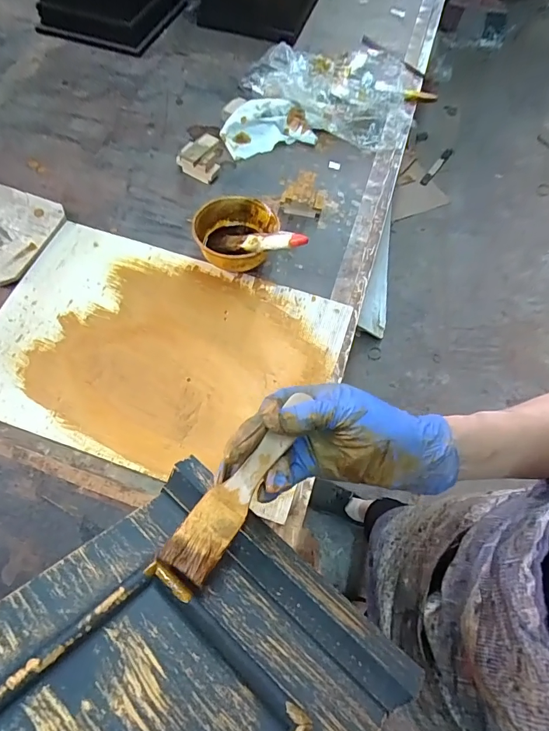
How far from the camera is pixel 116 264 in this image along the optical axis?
1.947 ft

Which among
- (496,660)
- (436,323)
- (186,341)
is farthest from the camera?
(436,323)

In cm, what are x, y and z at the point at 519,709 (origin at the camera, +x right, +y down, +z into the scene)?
(15.3, 21.7, 24.1)

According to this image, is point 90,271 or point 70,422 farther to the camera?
point 90,271

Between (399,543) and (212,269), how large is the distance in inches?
19.89

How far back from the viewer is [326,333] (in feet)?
1.858

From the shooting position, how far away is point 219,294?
0.584 m

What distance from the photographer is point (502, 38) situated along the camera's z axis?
1.783 m

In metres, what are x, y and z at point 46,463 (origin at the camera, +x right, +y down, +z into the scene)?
(-0.266, 0.117, 0.456)

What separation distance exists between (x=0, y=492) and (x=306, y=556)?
351 mm

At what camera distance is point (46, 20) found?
0.856 metres

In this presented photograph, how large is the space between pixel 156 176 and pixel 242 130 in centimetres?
16.8

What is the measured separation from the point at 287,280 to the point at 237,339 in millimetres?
123

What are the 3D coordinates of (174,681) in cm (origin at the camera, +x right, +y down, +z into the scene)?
(-5.1, 16.1, 18.8)

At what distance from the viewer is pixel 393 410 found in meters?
0.282

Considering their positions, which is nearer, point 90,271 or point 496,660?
point 496,660

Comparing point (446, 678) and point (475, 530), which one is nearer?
point (446, 678)

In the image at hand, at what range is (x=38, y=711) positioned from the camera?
15.8 cm

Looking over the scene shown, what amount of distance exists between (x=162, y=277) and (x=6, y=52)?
622 millimetres

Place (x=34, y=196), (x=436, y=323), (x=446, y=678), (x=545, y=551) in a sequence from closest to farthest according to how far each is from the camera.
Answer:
(x=545, y=551)
(x=446, y=678)
(x=34, y=196)
(x=436, y=323)

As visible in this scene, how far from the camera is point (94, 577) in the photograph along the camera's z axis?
0.694ft

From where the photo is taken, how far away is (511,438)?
11.71 inches

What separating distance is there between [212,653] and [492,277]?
162.1 centimetres
